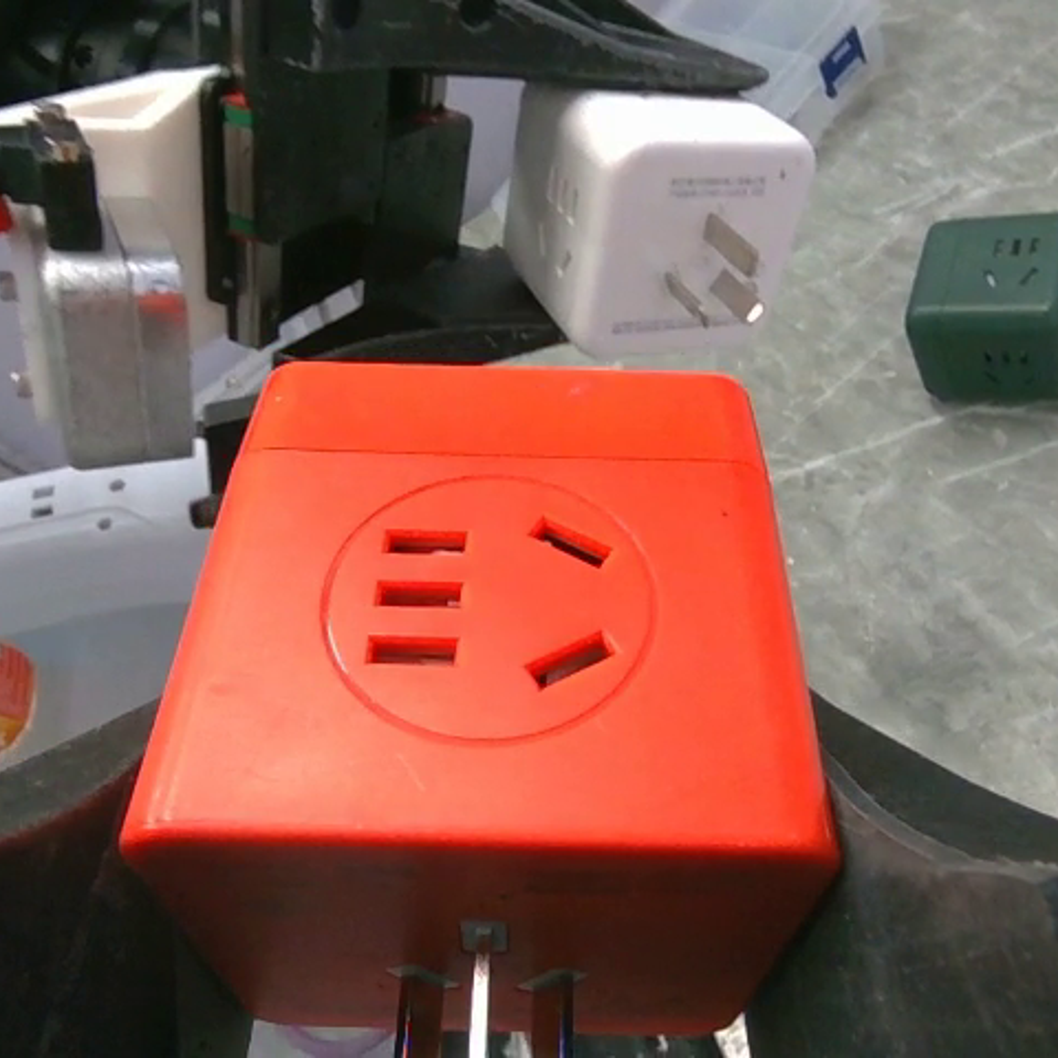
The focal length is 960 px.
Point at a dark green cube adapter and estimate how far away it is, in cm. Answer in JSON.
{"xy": [1003, 296], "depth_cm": 35.8}
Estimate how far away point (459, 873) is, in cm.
8.0
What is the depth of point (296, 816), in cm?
7.7
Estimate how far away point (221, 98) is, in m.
0.20
